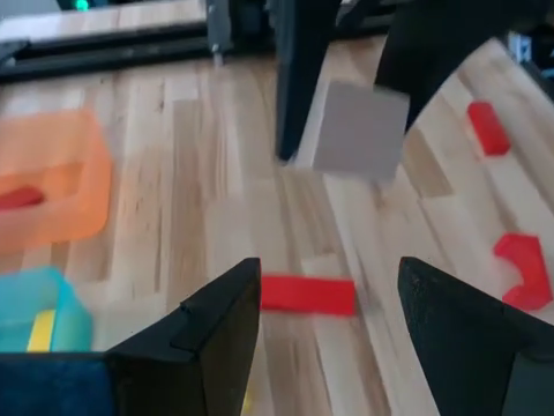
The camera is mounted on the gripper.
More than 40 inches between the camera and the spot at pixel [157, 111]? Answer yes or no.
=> No.
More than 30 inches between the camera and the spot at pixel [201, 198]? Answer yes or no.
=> No.
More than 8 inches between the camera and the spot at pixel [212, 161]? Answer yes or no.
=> Yes.
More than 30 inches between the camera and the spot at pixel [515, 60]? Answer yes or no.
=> No.
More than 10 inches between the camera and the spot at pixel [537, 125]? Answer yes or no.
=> Yes.
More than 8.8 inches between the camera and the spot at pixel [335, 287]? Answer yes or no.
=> Yes.
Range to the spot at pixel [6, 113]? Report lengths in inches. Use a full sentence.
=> The camera sees the spot at pixel [6, 113] at a depth of 19.9 inches.
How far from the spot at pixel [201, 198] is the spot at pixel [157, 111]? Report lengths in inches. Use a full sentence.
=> In the real scene, the spot at pixel [157, 111] and the spot at pixel [201, 198] are separated by 6.3 inches, point to point.
